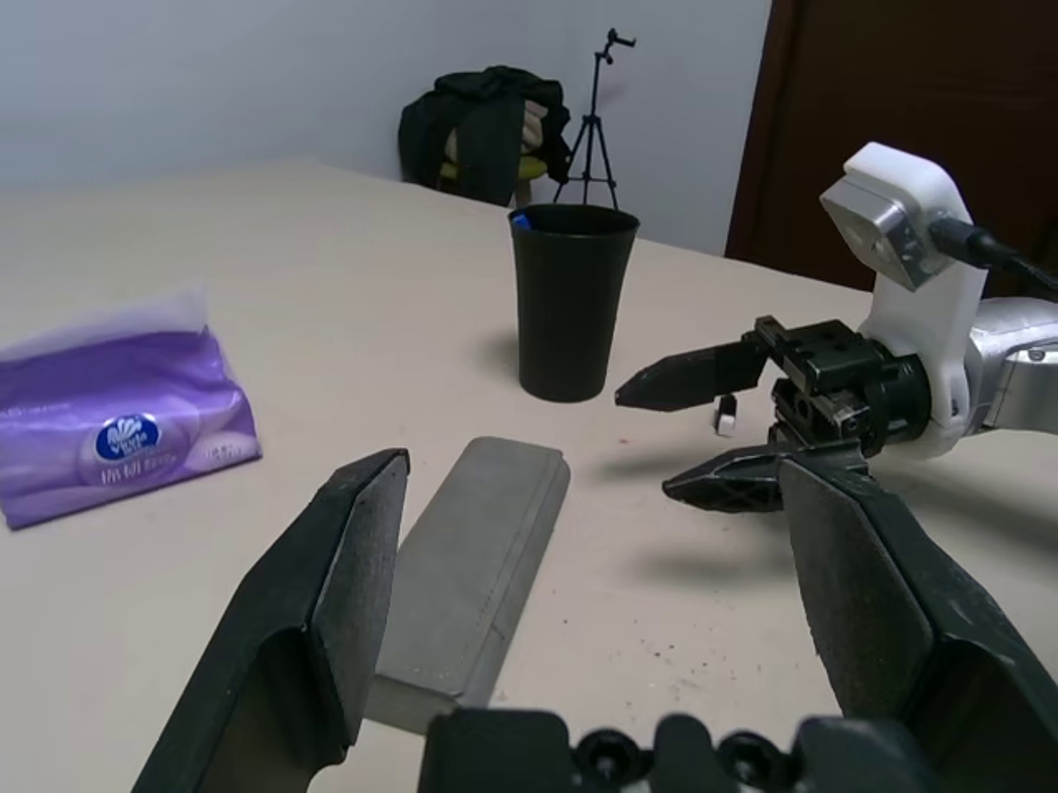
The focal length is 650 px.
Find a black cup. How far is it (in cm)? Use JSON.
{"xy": [571, 246], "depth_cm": 37.1}
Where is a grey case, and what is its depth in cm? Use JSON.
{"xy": [468, 560], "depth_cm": 26.6}
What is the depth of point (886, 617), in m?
0.081
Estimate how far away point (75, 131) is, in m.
1.216
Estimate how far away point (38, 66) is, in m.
1.142
